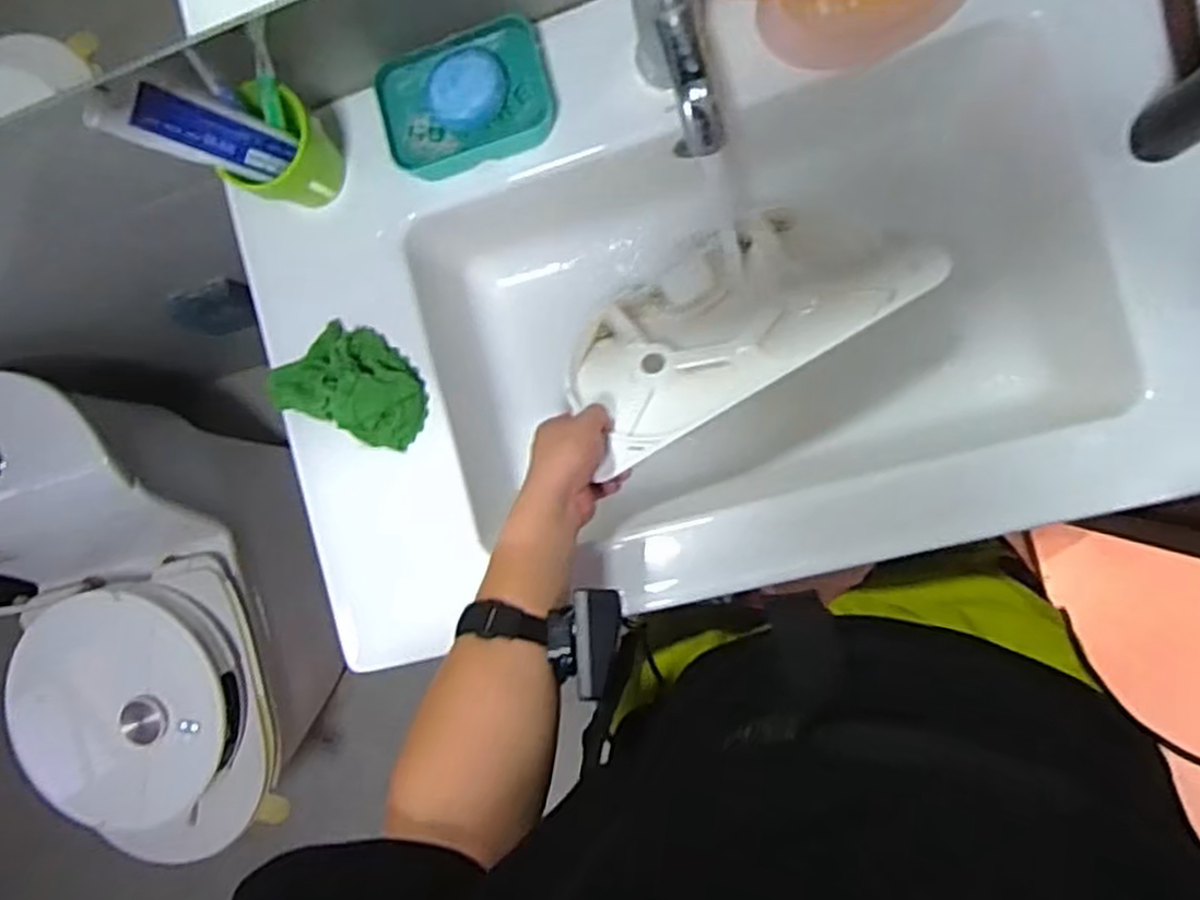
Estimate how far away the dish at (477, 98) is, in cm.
66.9
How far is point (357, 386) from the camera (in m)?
0.683
